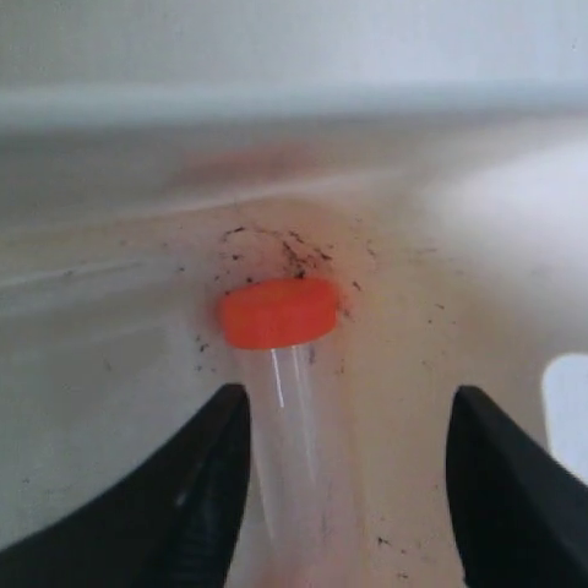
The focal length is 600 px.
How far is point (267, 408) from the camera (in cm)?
19.4
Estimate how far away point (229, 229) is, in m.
0.184
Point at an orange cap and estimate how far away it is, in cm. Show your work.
Pixel: (277, 312)
Edge pixels: (218, 321), (339, 304)
Apparent span = √((339 - 218)² + (321 - 304)²) = 122 px
True span ≈ 3.7 cm
Distance = focal length · true span / apparent span = 600 · 3.7 / 122 = 18.2 cm
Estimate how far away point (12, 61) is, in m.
0.149
